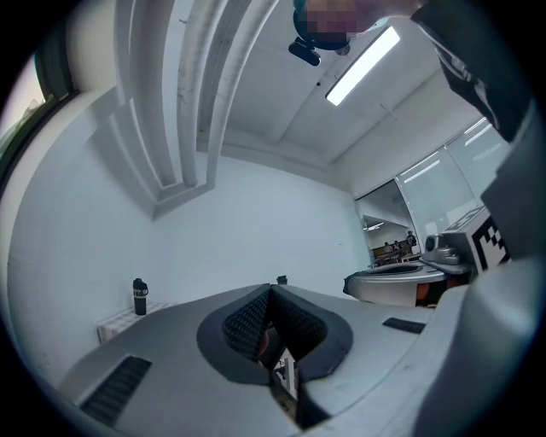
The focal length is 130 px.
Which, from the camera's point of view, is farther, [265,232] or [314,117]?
[314,117]

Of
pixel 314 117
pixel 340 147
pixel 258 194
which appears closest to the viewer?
pixel 258 194

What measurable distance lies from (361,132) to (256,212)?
2.776m

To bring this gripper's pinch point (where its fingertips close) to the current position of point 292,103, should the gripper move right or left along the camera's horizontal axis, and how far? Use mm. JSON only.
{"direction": "right", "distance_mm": 264}

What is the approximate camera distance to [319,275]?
4.958ft

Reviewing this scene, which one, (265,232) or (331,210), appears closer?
(265,232)

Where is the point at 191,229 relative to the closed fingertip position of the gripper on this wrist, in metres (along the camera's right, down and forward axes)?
(-0.772, 0.050, 0.965)

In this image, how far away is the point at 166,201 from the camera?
1037mm

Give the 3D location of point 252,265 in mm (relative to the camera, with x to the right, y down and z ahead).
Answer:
(-205, 464, 1217)

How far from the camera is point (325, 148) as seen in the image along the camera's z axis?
254.3 cm

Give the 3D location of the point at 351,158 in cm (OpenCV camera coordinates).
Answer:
(179.8, -137.7, 253.6)

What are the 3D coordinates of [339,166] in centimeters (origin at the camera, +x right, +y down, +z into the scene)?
(161.6, -126.8, 285.5)

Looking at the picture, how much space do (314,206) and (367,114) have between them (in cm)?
214.8

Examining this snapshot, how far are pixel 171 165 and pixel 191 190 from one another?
0.327 meters

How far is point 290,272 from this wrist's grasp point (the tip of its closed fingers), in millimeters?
1378

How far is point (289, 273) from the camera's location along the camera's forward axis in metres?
1.349

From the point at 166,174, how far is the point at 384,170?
3.347 m

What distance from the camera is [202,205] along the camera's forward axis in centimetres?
119.4

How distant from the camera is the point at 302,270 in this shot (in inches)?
56.46

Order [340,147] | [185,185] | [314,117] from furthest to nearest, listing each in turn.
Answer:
[340,147] > [314,117] > [185,185]

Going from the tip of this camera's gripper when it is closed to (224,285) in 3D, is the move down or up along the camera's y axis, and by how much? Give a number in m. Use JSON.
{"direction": "down", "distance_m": 0.554}

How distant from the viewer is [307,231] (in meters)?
1.667

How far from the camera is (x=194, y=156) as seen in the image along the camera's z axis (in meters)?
0.916

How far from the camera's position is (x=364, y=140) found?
2210mm

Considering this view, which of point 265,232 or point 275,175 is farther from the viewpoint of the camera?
point 275,175

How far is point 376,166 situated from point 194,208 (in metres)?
3.145

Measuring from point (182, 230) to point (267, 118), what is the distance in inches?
81.73
